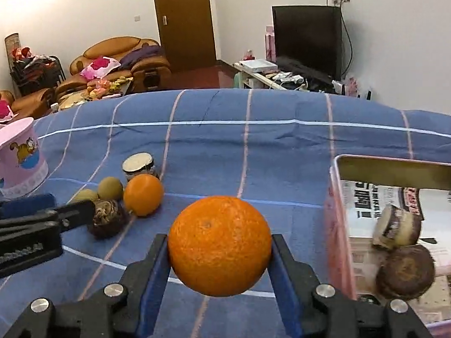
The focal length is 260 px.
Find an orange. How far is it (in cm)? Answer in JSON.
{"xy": [219, 242], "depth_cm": 9.7}
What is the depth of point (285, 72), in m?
1.757
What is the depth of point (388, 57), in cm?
100.9
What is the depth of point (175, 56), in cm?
394.5
